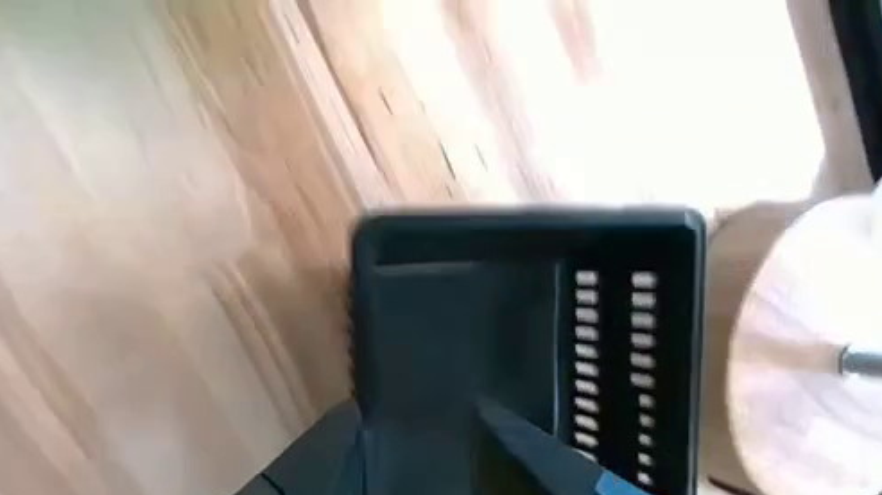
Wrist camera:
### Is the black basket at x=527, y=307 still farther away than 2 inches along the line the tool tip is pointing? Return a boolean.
True

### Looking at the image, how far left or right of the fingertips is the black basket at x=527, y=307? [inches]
2.1 inches right.

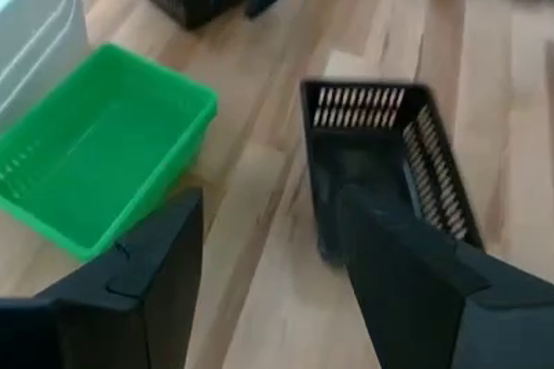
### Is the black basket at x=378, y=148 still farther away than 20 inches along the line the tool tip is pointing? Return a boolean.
False

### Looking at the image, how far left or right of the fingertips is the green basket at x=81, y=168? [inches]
5.7 inches left.

